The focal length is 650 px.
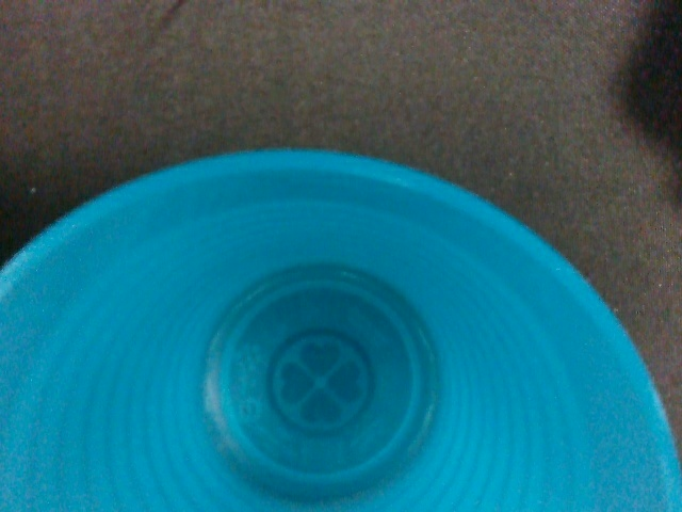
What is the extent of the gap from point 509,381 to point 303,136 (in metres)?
0.07

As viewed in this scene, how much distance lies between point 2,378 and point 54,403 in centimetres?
1.5

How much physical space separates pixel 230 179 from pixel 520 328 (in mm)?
43

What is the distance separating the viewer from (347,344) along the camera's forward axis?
0.14 m

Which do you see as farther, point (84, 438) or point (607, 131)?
point (607, 131)

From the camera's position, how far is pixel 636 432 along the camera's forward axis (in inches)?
2.61

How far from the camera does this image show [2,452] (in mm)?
78

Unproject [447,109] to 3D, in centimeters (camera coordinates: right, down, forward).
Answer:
(2.4, -3.3, 14.6)

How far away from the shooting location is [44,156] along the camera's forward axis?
0.15m

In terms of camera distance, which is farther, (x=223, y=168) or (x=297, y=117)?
(x=297, y=117)

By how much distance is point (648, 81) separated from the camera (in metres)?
0.15

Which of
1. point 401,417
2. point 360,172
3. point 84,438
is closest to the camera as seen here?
point 360,172

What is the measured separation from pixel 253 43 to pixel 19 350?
0.10 m

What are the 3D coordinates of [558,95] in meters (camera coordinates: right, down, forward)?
(0.048, -0.036, 0.146)

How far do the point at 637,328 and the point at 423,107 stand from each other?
0.226 ft

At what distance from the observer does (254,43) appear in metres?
0.15

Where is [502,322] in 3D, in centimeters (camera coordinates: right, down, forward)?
(2.2, 0.9, 9.0)

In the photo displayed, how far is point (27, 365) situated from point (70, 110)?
8.7 centimetres

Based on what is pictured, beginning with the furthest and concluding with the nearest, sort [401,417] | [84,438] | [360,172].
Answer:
[401,417] → [84,438] → [360,172]

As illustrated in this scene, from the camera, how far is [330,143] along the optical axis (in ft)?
0.48

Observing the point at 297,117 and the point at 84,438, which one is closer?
the point at 84,438

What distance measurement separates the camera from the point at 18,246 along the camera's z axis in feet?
0.48

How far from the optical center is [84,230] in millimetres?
65
